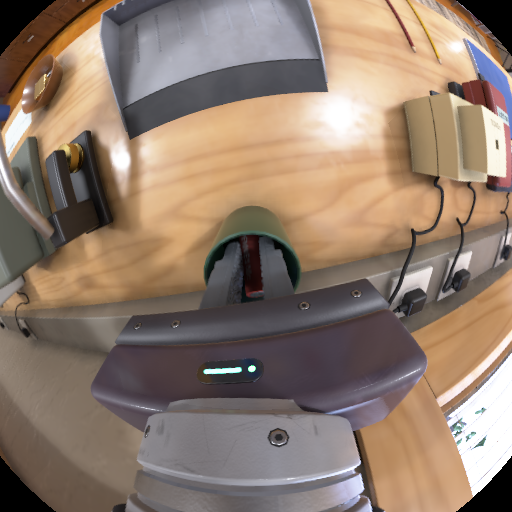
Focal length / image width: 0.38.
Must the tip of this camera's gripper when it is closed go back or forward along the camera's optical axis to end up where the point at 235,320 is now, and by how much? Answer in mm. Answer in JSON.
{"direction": "back", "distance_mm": 118}

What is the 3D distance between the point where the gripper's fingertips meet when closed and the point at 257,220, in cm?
3.4

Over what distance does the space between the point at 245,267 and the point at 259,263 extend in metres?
0.013

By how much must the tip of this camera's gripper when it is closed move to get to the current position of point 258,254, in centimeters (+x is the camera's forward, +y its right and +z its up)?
(-1.0, 0.7, -0.3)

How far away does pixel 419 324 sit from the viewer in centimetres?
22.1

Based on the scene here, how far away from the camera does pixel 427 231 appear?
0.751ft

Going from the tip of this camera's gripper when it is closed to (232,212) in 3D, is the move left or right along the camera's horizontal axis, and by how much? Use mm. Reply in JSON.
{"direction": "left", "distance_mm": 22}

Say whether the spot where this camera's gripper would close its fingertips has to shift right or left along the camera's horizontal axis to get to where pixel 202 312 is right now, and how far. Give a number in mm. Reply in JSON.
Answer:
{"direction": "left", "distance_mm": 17}

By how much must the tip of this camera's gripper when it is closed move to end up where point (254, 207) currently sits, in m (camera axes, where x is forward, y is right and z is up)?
(0.026, 0.003, 0.049)

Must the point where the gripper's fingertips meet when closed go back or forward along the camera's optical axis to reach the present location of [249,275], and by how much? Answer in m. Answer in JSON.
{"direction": "back", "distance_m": 0.019}

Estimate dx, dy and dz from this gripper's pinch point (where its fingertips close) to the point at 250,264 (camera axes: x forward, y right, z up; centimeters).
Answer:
(-1.6, 0.0, -1.2)

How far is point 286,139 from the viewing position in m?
0.187

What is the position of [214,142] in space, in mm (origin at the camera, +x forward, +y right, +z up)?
(186, -45, 124)

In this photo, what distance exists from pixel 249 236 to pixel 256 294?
0.054 meters

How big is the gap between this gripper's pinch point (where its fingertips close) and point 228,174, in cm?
9.2

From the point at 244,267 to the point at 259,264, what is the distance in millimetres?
14

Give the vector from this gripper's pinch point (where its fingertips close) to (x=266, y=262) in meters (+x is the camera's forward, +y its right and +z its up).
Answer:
(-0.057, 0.011, -0.009)

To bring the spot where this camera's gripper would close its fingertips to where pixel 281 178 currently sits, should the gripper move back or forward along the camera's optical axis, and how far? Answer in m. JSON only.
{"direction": "forward", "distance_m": 0.021}

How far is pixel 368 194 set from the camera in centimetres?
21.3

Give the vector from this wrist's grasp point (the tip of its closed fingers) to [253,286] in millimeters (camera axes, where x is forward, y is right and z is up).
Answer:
(-25, 2, -30)
